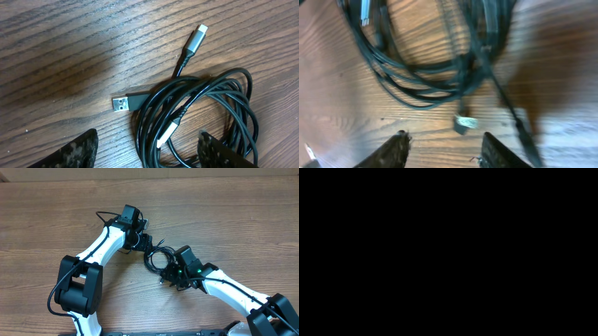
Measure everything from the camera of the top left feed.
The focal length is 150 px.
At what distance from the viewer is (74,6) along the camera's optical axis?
107 mm

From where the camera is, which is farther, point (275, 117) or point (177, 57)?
point (275, 117)

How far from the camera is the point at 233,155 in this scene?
0.064 m

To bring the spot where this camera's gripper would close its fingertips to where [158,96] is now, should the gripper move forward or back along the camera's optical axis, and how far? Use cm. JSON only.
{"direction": "forward", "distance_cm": 4.0}

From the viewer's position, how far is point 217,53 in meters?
0.158

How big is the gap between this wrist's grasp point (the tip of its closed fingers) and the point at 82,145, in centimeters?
3.9

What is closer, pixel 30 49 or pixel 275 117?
pixel 30 49

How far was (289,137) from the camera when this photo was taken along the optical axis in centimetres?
24.0

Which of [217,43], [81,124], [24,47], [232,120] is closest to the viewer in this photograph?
[24,47]

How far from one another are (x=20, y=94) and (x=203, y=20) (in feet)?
0.537

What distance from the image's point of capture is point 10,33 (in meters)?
0.099

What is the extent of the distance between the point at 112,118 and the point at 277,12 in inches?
8.56

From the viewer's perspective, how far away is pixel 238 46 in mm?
165

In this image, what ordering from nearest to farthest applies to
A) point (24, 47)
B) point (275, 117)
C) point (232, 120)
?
point (24, 47), point (232, 120), point (275, 117)

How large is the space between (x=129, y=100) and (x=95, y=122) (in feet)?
0.113

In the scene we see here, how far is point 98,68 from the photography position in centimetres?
12.1

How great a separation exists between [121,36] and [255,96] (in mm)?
180

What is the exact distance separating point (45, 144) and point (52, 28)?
90 millimetres

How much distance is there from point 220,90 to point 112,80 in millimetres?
103

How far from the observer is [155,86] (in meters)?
0.142

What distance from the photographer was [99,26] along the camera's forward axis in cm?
11.5

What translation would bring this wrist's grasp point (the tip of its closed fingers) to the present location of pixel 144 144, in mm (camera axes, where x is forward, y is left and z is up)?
(34, 4, -18)

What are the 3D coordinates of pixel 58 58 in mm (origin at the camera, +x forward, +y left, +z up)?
(111, 67, 19)

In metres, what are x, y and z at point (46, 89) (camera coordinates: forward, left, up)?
(0.112, 0.077, -0.003)

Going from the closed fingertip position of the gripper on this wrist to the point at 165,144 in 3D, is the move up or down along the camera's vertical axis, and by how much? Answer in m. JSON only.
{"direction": "down", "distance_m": 0.030}

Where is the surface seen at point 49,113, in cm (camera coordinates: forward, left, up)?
(11.6, 7.8, -2.2)

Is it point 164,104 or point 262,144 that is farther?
point 262,144
